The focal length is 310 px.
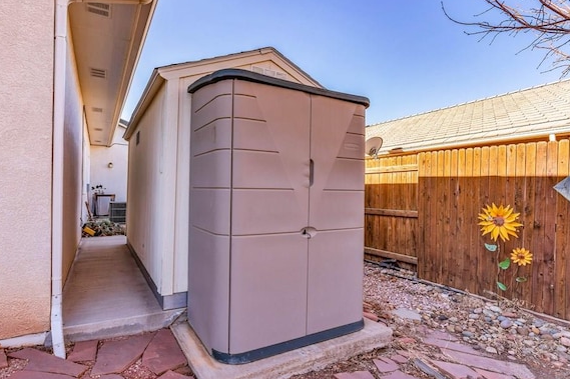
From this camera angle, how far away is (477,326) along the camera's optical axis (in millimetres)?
4403

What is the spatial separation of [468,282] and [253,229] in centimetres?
478

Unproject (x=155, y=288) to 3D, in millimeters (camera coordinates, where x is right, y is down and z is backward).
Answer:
(-1603, 1225, -3846)

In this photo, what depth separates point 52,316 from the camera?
9.17ft

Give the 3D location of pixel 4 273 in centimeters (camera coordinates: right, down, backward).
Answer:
(-241, 72, -263)

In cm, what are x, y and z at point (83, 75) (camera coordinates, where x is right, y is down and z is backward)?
(-403, -228, -610)

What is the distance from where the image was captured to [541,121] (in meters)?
5.22

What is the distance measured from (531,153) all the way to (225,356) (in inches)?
209

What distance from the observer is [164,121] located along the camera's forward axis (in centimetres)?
356

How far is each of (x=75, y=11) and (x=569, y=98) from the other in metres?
8.50

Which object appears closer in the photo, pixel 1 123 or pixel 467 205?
pixel 1 123

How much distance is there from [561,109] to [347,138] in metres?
4.69

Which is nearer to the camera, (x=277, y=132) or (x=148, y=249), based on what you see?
(x=277, y=132)

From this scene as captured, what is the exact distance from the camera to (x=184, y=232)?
11.7 ft

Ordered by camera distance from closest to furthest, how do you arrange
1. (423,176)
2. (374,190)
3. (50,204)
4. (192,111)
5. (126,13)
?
(50,204) < (192,111) < (126,13) < (423,176) < (374,190)

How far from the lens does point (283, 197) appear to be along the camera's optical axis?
9.70 feet

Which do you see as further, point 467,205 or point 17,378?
point 467,205

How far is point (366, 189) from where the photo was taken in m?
8.14

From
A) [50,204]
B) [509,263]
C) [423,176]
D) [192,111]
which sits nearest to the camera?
[50,204]

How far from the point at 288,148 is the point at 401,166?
4999mm

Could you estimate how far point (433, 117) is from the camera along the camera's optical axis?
32.5 ft

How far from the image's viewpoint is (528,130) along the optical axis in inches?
201

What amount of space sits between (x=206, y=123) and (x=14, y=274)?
7.02 feet
